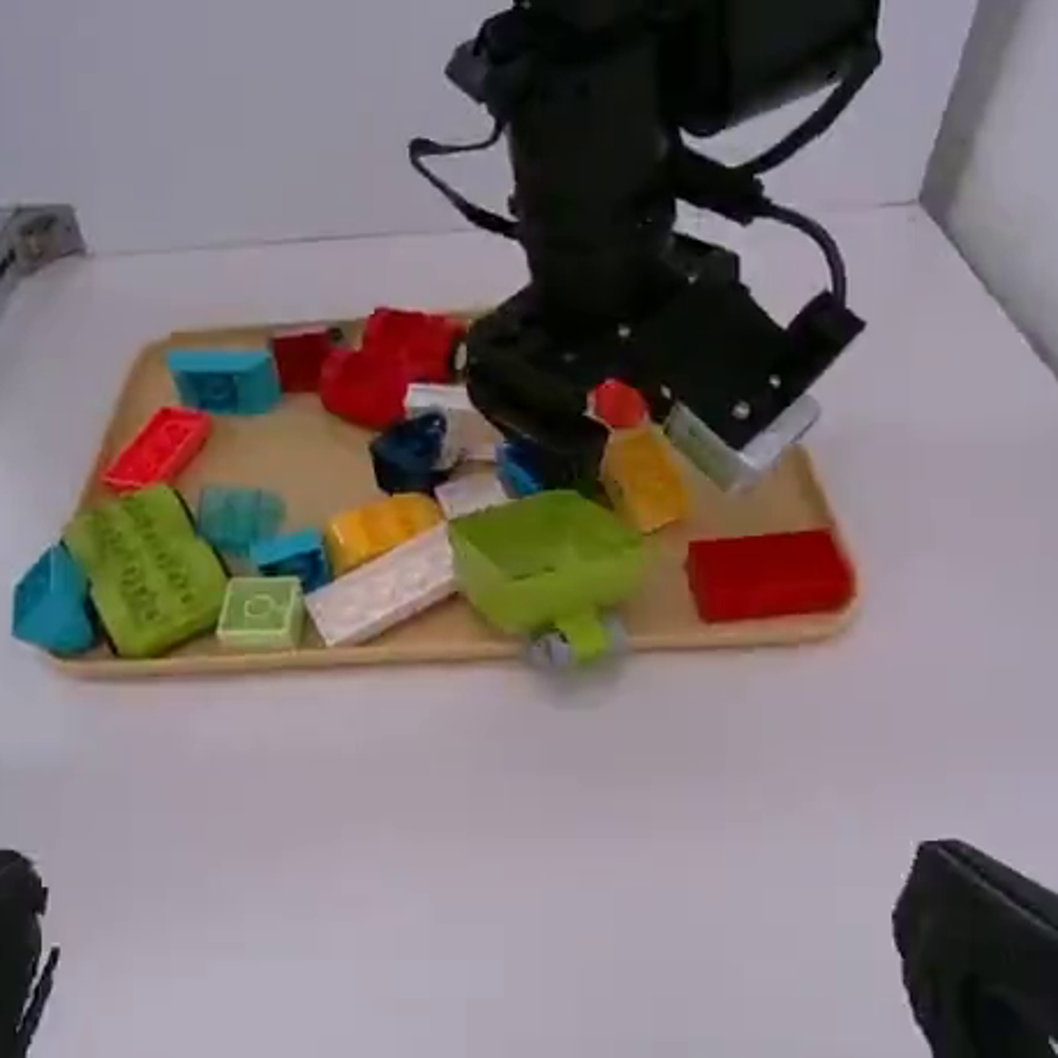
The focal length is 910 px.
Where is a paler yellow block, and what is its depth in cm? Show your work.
Location: (361, 532)
Endpoints: (328, 550), (431, 499)
Apparent size = sqrt((431 - 328)**2 + (550 - 499)**2) = 115 px
Physical size ~ 5.6 cm
Depth = focal length * physical size / apparent size = 910 * 5.6 / 115 = 44.3 cm
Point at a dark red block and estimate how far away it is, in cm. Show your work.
Location: (798, 571)
Endpoints: (690, 583), (851, 569)
Apparent size = sqrt((851 - 690)**2 + (583 - 569)**2) = 162 px
Physical size ~ 7.1 cm
Depth = focal length * physical size / apparent size = 910 * 7.1 / 162 = 39.9 cm
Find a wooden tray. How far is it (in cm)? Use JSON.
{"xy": [299, 451], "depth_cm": 50.5}
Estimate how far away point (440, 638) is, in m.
0.410
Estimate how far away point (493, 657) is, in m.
0.404
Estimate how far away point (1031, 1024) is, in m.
0.073
